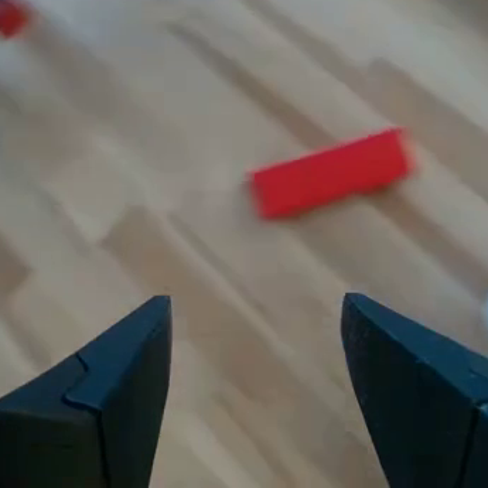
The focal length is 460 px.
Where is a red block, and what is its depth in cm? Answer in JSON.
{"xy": [352, 169], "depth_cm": 26.1}
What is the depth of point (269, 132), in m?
0.288
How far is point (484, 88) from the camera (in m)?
0.268
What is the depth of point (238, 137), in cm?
29.1
